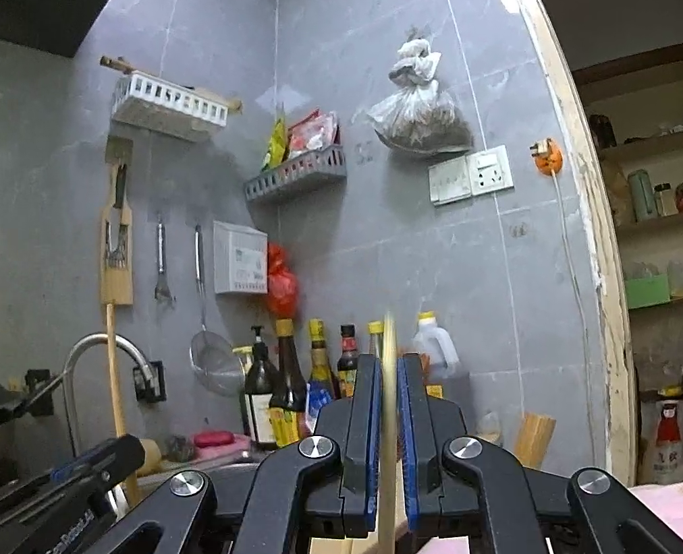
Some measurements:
1. Taking pixel (65, 495) as the reference, how far behind it is pixel (557, 237) in depth? [centimeters]
56.3 cm
2. Taking pixel (131, 472) as the reference, how far behind it is pixel (442, 108) in depth? [centimeters]
56.1 cm
3. Taking pixel (87, 193) as the reference, how far behind it is pixel (407, 189) in depth? [centimeters]
16.2 cm
4. How far away does pixel (385, 81) sit from the point where this was shot? [centimeters]
91.3 cm
